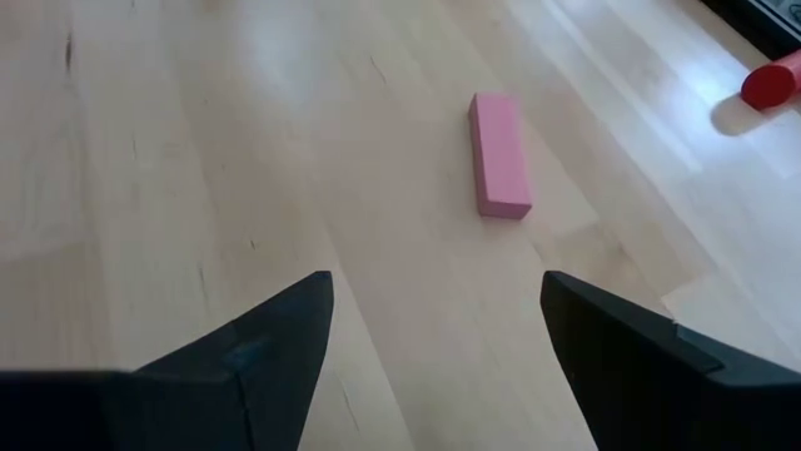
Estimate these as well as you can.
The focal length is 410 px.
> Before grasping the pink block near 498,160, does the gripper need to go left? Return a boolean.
false
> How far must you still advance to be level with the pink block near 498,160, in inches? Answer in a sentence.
The forward offset of the pink block near 498,160 from the gripper's fingertips along the gripper's axis is 4.5 inches.
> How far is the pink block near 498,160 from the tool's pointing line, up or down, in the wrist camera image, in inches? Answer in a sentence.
The gripper's vertical error to the pink block near 498,160, expressed in its own frame, is 0.5 inches up.
